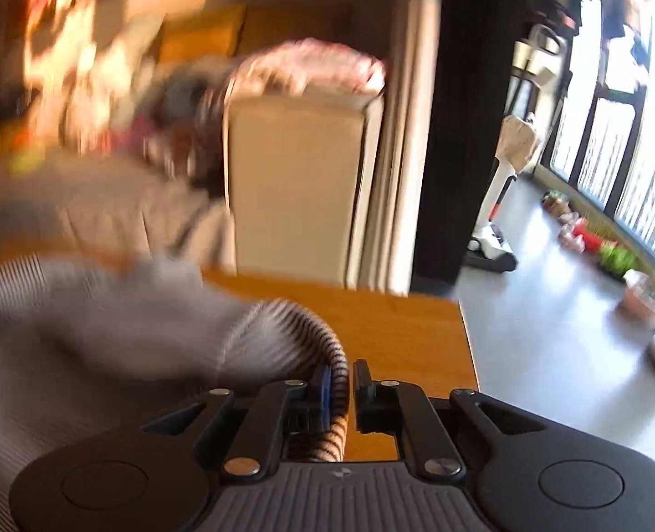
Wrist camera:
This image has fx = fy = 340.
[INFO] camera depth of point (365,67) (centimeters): 53.6
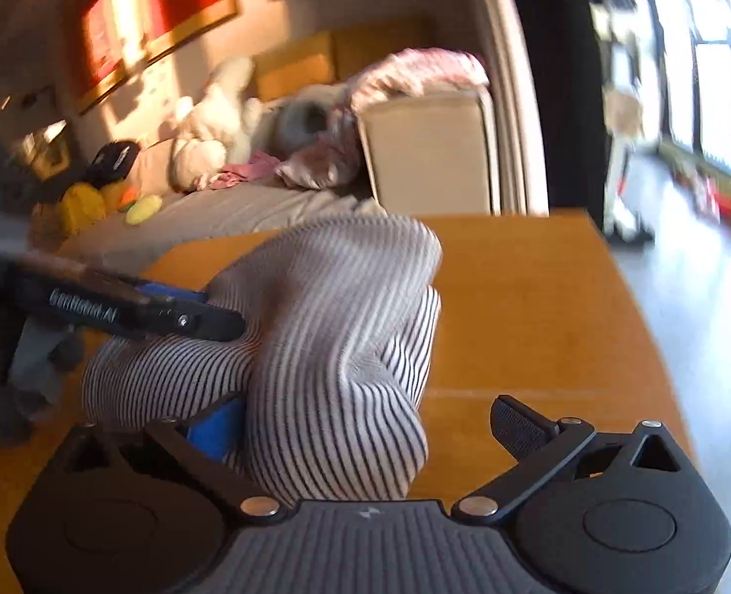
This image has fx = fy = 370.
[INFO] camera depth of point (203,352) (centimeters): 16.8
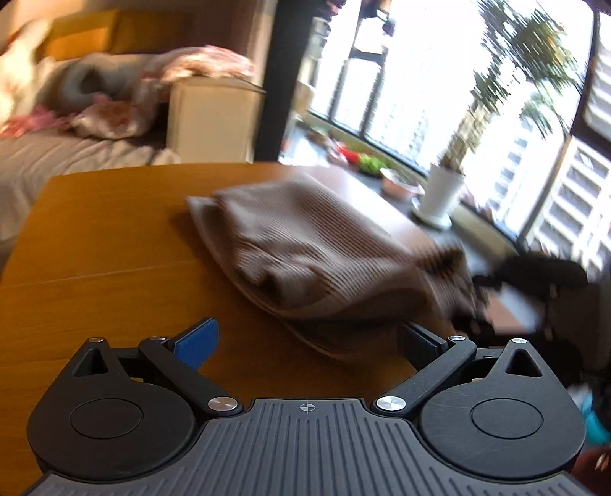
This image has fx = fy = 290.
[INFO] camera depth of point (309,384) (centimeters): 19.3
